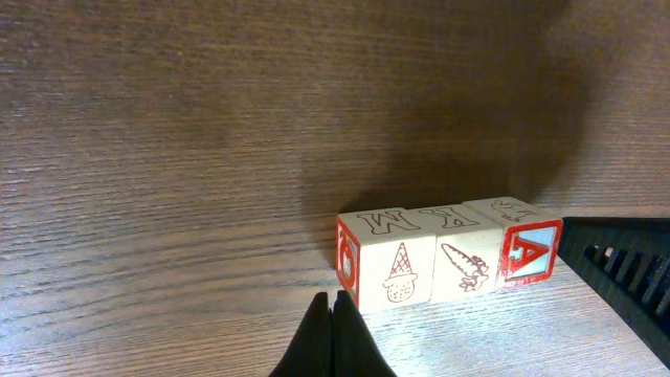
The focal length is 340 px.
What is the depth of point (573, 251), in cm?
15.4
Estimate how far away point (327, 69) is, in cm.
12.8
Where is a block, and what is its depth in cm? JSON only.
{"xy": [384, 244], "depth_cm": 12.0}
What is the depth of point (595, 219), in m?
0.149
